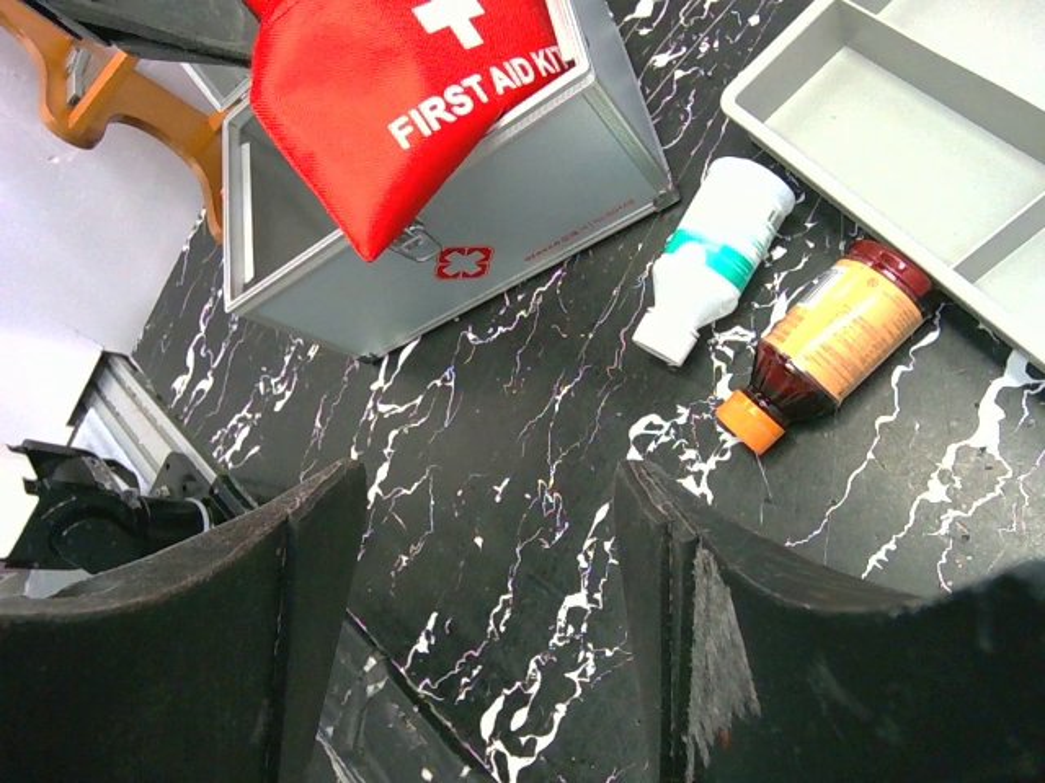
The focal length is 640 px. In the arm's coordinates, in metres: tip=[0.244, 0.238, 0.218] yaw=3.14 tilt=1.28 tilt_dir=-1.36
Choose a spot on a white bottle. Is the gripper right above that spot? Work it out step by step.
White bottle: at (738, 211)
Where the gripper would land: (734, 543)
Error right in the image ≈ 0.032 m
Error up in the image ≈ 0.148 m
Image right, in the arm's axes = (cos(yaw), sin(yaw)) = (cos(3.14), sin(3.14)) = (-1.000, 0.002)
Image up, in the arm's axes = (-sin(yaw), cos(yaw)) = (-0.002, -1.000)
Move = error right × image right + error up × image up = 0.032 × (-1.000, 0.002) + 0.148 × (-0.002, -1.000) = (-0.032, -0.148) m
Goal = tip + move = (0.244, 0.238) + (-0.032, -0.148) = (0.212, 0.090) m
Length of the move = √((-0.032)² + (-0.148)²) = 0.151 m
Lined up (within 0.02 m)? 0.151 ≥ 0.02, so no
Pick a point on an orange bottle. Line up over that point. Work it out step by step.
Orange bottle: at (866, 305)
Where the gripper would land: (734, 543)
Error right in the image ≈ 0.076 m
Error up in the image ≈ 0.086 m
Image right, in the arm's axes = (cos(yaw), sin(yaw)) = (cos(3.14), sin(3.14)) = (-1.000, 0.002)
Image up, in the arm's axes = (-sin(yaw), cos(yaw)) = (-0.002, -1.000)
Move = error right × image right + error up × image up = 0.076 × (-1.000, 0.002) + 0.086 × (-0.002, -1.000) = (-0.076, -0.086) m
Goal = tip + move = (0.244, 0.238) + (-0.076, -0.086) = (0.168, 0.152) m
Length of the move = √((-0.076)² + (-0.086)²) = 0.115 m
Lined up before moving (within 0.02 m)? 0.115 ≥ 0.02, so no
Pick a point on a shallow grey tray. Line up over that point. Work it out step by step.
Shallow grey tray: at (902, 105)
Where the gripper would land: (734, 543)
Error right in the image ≈ 0.108 m
Error up in the image ≈ 0.203 m
Image right, in the arm's axes = (cos(yaw), sin(yaw)) = (cos(3.14), sin(3.14)) = (-1.000, 0.002)
Image up, in the arm's axes = (-sin(yaw), cos(yaw)) = (-0.002, -1.000)
Move = error right × image right + error up × image up = 0.108 × (-1.000, 0.002) + 0.203 × (-0.002, -1.000) = (-0.108, -0.203) m
Goal = tip + move = (0.244, 0.238) + (-0.108, -0.203) = (0.136, 0.035) m
Length of the move = √((-0.108)² + (-0.203)²) = 0.230 m
Lined up before moving (within 0.02 m)? 0.230 ≥ 0.02, so no
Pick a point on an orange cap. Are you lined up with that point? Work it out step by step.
Orange cap: at (742, 416)
Where the gripper would land: (734, 543)
Error right in the image ≈ 0.019 m
Error up in the image ≈ 0.051 m
Image right, in the arm's axes = (cos(yaw), sin(yaw)) = (cos(3.14), sin(3.14)) = (-1.000, 0.002)
Image up, in the arm's axes = (-sin(yaw), cos(yaw)) = (-0.002, -1.000)
Move = error right × image right + error up × image up = 0.019 × (-1.000, 0.002) + 0.051 × (-0.002, -1.000) = (-0.019, -0.051) m
Goal = tip + move = (0.244, 0.238) + (-0.019, -0.051) = (0.225, 0.187) m
Length of the move = √((-0.019)² + (-0.051)²) = 0.054 m
Lined up (within 0.02 m)? 0.054 ≥ 0.02, so no
